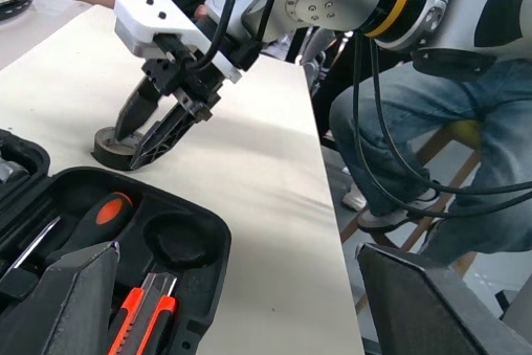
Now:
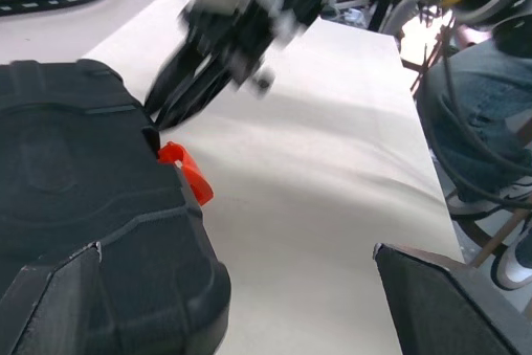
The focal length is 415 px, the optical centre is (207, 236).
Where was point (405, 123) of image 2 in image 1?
[304, 153]
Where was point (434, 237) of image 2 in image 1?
[321, 264]
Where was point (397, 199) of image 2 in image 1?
[290, 228]
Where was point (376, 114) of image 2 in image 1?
[278, 145]
